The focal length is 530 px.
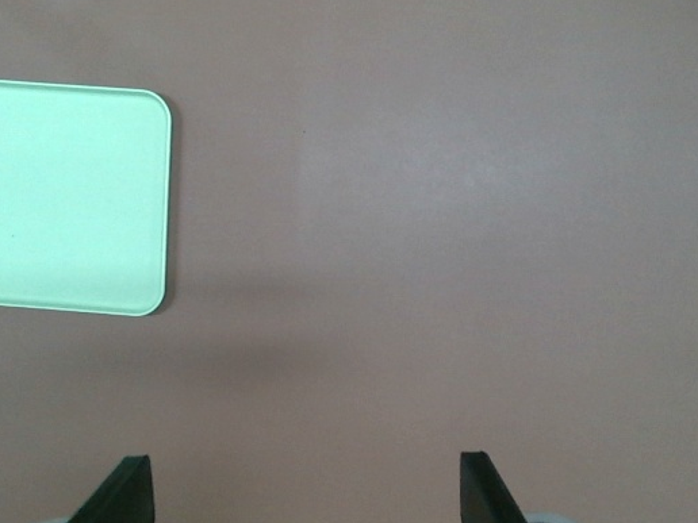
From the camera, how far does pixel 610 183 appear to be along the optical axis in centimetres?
61.2

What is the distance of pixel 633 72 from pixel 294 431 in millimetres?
582

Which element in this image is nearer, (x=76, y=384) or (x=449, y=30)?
(x=449, y=30)

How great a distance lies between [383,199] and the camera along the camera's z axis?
0.617 m

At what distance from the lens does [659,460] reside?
2.101ft

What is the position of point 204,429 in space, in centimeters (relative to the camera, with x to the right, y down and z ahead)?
(-18.0, 20.9, 64.4)

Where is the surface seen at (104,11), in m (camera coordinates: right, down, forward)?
(-0.283, -0.290, 0.602)

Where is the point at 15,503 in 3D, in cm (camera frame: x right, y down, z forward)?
(-43.0, 31.2, 65.6)

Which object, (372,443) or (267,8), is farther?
(372,443)

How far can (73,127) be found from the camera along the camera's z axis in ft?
2.006

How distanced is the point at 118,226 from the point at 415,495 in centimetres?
49.2

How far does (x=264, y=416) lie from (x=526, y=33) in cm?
54.8

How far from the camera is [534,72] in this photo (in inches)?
23.71

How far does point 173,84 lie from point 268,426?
426mm

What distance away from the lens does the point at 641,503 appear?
0.646 metres

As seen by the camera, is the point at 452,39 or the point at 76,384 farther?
the point at 76,384

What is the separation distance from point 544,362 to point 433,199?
0.785 ft

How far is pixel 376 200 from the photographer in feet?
2.027

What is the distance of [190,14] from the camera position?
23.68 inches

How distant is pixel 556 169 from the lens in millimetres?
612

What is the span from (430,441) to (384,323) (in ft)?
0.520
